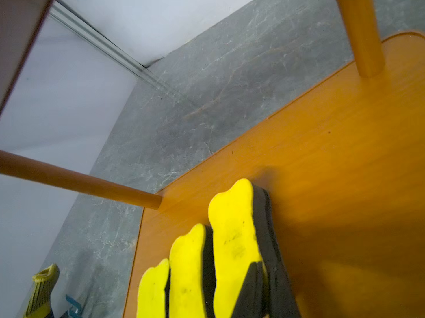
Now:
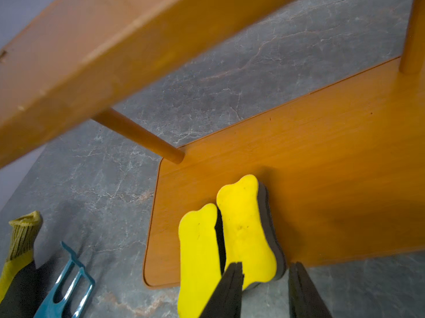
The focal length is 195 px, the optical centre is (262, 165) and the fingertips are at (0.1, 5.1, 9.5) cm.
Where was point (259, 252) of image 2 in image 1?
out of view
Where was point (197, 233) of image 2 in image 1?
[151, 295]
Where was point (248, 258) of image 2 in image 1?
out of view
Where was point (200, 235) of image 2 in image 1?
[154, 298]
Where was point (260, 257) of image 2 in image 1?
out of view
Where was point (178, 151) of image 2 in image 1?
[155, 196]
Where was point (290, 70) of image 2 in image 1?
[256, 94]
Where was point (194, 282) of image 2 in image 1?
out of view
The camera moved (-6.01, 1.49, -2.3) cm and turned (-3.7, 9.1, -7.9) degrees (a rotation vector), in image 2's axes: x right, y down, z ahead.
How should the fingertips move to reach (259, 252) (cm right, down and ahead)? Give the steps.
In image 1: out of view, so can't triangulate
Depth ≈ 12.4 cm
Right of the camera ≈ -0.2 cm
Down from the camera ≈ 5.2 cm
From the fingertips = (right, down, depth) - fingertips = (-0.2, 5.2, 12.4) - (0.1, 5.1, 9.5) = (-0.3, 0.1, 2.9) cm
Would closing now pinch that exact spot? no
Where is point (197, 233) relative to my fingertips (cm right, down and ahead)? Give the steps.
In image 1: (151, 295)
Lens distortion: small
Corrected for the turn = (151, 295) rotated by (3.7, -9.1, 7.9) degrees = (93, 272)
Parallax in x = 93 - 197 = -104 px
Pixels from centre = 93 - 262 = -169 px
Depth = (focal length · move right - pixels from centre · move ahead) / parallax = (195 · (-6.01) - (-169) · (-2.3)) / (-104) = (-1171.95 - 388.7) / (-104) = -1560.65 / (-104) = 15.0 cm
Right of the camera ≈ -5.0 cm
Down from the camera ≈ 5.0 cm
From the fingertips = (right, down, depth) - fingertips = (-5.0, 5.0, 15.0) - (0.1, 5.1, 9.5) = (-5.1, -0.1, 5.5) cm
Would closing now pinch that exact spot? no
